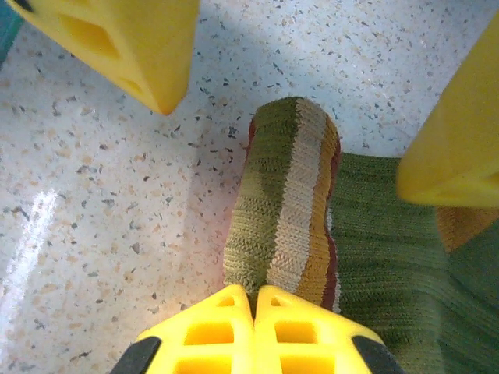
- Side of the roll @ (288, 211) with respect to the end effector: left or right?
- right
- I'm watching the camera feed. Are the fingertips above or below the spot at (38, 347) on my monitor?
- above
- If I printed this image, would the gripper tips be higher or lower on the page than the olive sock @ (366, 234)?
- lower
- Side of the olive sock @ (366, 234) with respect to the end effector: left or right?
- right
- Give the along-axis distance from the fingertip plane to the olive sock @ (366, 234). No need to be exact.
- roughly 4 centimetres
